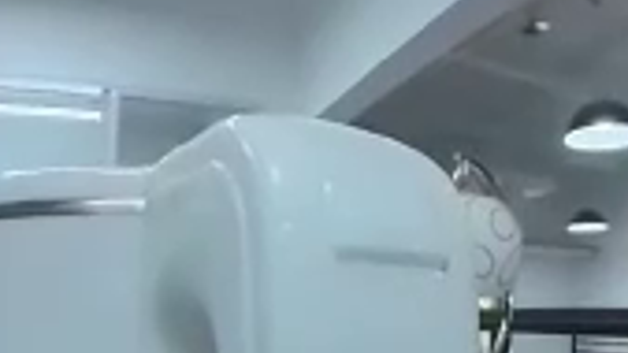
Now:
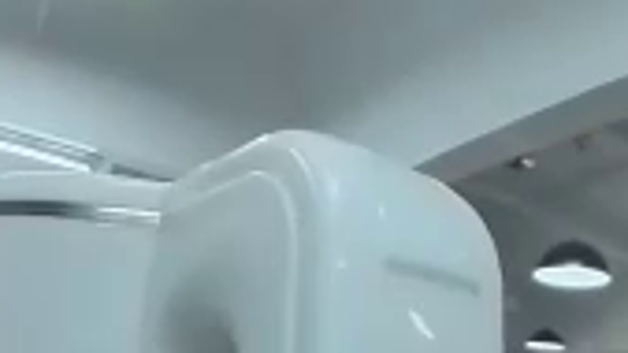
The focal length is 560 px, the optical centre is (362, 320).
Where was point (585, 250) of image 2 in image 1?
[615, 107]
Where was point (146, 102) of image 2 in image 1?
[142, 26]
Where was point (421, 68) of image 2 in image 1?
out of view
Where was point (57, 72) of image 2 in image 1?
[48, 14]
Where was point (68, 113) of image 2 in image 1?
[66, 51]
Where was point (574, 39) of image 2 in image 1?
out of view
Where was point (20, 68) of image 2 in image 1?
[11, 17]
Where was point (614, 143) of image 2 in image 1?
out of view
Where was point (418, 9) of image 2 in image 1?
out of view
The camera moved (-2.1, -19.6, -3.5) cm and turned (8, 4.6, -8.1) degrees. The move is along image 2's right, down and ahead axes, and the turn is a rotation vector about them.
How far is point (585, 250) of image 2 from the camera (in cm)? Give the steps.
Same point in image 1: (615, 107)
Lens distortion: too large to triangulate
Estimated depth ≈ 358.4 cm
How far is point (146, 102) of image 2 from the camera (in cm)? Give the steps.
Same point in image 1: (142, 26)
Lens distortion: too large to triangulate
Estimated depth ≈ 337.0 cm
